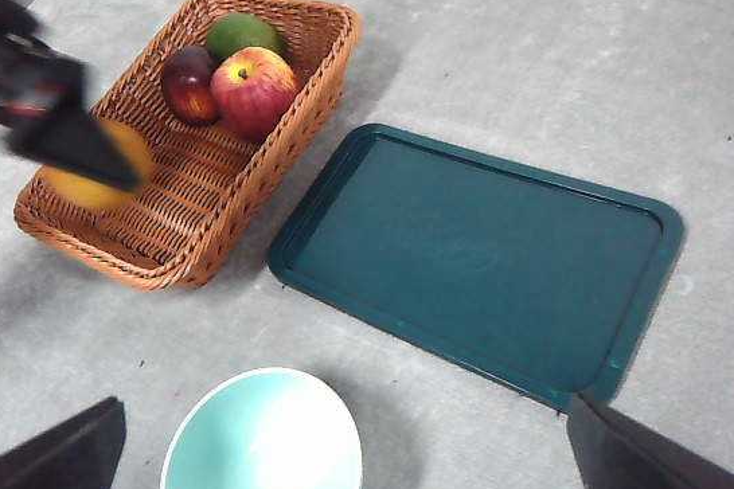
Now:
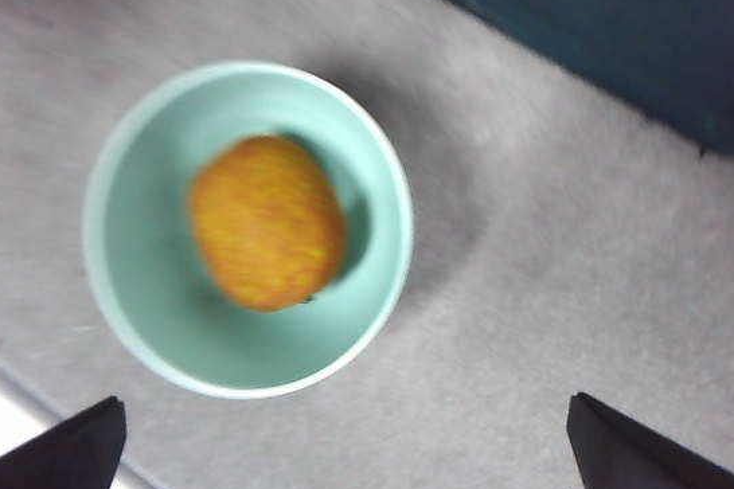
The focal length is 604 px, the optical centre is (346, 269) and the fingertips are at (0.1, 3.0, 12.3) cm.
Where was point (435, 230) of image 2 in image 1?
[392, 478]
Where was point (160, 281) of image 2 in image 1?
out of view
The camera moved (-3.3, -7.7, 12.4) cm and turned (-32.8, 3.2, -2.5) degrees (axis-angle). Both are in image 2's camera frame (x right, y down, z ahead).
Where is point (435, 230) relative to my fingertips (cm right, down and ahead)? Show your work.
Match in image 1: (392, 478)
Lens distortion: small
Corrected for the turn = (392, 478) rotated by (32.8, -3.2, 2.5) degrees = (355, 123)
Disparity in y = 123 - 230 = -107 px
Pixels from centre = 123 - 269 = -146 px
Depth = (focal length × move down - pixels from centre × move ahead) / disparity = (604 × (-7.7) - (-146) × 12.4) / (-107) = (-4650.8 - (-1810.4)) / (-107) = -2840.4 / (-107) = 26.5 cm
Right of the camera = (x - centre x) × depth / focal length = (435 - 346) × 26.5 / 604 = 3.9 cm
Down from the camera = (y - centre y) × depth / focal length = (230 - 269) × 26.5 / 604 = -1.7 cm
Offset = (right, down, depth) - fingertips = (3.9, -1.7, 26.5) - (0.1, 3.0, 12.3) = (3.8, -4.7, 14.2) cm
Is that point where the fingertips would close? no
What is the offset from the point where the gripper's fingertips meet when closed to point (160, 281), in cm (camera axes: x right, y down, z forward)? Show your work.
Match in image 1: out of view, so can't triangulate
Depth ≈ 25.2 cm
Right of the camera = (x - centre x) × depth / focal length = (160 - 346) × 25.2 / 604 = -7.8 cm
Down from the camera = (y - centre y) × depth / focal length = (281 - 269) × 25.2 / 604 = 0.5 cm
Offset = (right, down, depth) - fingertips = (-7.8, 0.5, 25.2) - (0.1, 3.0, 12.3) = (-7.9, -2.5, 12.9) cm
Is that point where the fingertips would close? no
